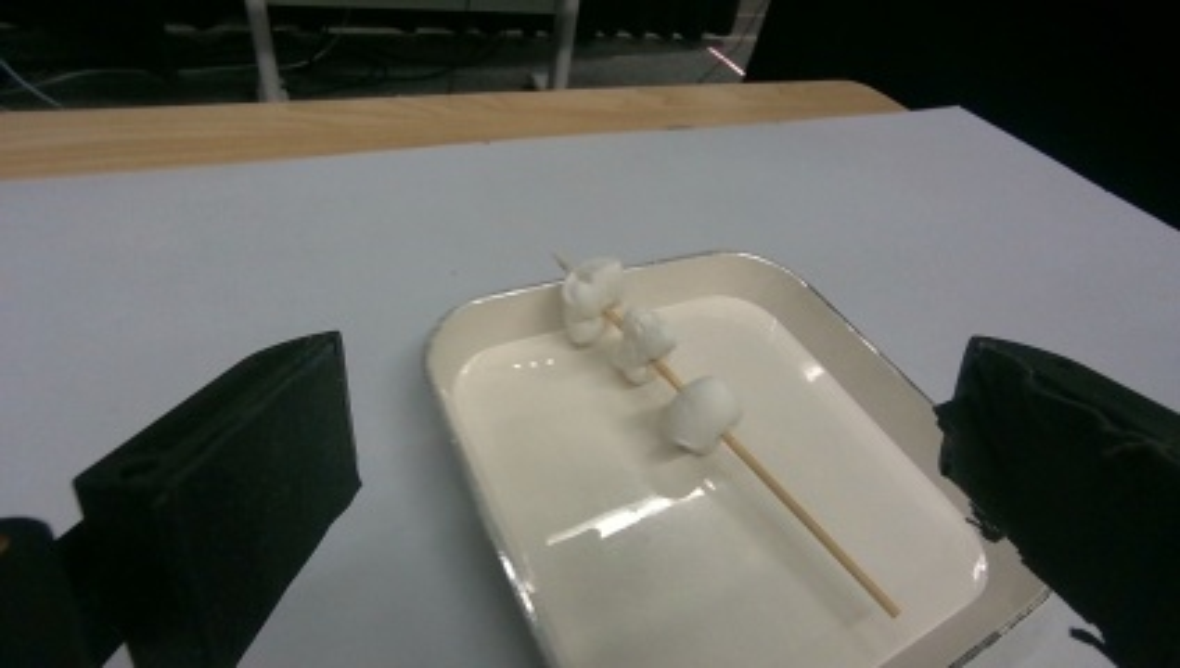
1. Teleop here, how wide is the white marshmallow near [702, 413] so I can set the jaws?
22 mm
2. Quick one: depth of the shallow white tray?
161 mm
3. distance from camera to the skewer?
197 mm
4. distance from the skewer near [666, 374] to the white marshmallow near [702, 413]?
25 mm
